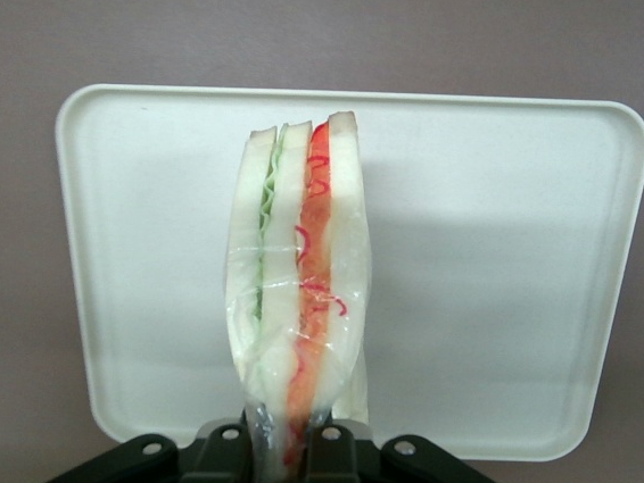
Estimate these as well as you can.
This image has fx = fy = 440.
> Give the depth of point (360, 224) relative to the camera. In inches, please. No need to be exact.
Close to 6in.
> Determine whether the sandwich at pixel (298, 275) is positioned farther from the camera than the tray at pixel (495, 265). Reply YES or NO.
NO
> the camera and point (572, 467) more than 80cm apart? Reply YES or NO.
NO
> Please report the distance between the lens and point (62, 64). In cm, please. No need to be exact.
Approximately 29cm.
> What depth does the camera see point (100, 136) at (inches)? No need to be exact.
About 12in.
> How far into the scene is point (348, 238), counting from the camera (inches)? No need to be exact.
The depth is 6in.
